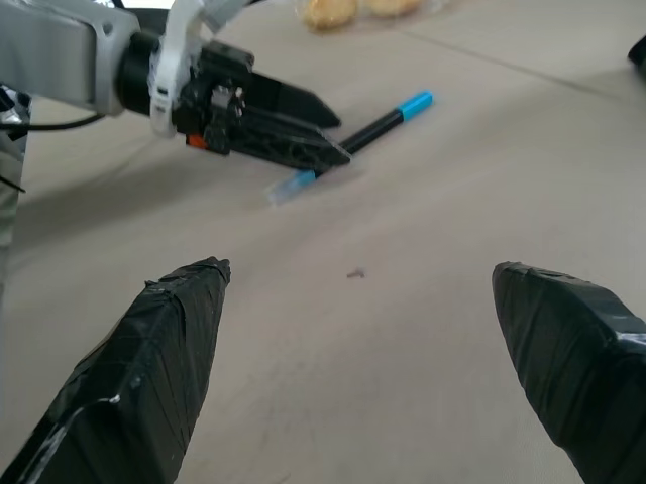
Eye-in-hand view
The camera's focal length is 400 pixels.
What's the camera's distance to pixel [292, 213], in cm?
22.8 centimeters
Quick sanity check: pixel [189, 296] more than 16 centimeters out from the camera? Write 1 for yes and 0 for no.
0
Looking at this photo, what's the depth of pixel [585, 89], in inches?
9.8 inches
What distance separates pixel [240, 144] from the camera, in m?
0.224 meters
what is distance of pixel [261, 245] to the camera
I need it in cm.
21.5 centimeters
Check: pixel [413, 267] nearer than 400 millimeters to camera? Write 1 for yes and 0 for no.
1
